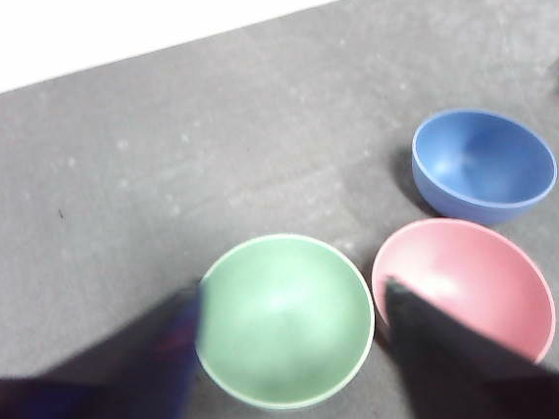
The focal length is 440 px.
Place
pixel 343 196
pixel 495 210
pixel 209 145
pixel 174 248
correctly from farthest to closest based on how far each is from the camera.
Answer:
pixel 209 145, pixel 343 196, pixel 174 248, pixel 495 210

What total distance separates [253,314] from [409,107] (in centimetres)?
39.9

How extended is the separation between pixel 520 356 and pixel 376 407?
341mm

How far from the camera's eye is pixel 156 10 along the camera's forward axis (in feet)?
2.39

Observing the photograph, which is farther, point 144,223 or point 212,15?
point 212,15

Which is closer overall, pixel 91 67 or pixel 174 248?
pixel 174 248

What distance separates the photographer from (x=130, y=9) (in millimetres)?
710

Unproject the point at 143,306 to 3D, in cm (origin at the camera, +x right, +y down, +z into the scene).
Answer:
(-13.8, 9.9, 46.2)

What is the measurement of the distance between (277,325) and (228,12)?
58.8 centimetres

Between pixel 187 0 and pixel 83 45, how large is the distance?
182 millimetres

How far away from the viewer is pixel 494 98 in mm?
661

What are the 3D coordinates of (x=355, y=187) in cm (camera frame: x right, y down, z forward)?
(9.6, -2.8, 55.7)

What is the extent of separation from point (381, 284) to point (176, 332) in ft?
1.17

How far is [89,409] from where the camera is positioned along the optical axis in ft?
0.24

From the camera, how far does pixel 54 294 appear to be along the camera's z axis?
0.47m

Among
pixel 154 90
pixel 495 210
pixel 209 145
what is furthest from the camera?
pixel 154 90

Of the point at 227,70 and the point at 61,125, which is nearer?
the point at 61,125

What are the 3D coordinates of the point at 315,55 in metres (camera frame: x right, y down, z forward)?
(0.061, -0.263, 0.751)

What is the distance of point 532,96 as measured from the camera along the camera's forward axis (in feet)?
2.17

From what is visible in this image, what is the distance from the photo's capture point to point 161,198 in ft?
1.82

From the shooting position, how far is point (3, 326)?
0.45 meters

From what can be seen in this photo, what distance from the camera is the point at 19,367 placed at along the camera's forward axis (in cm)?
42.6

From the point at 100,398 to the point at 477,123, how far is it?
54.3cm
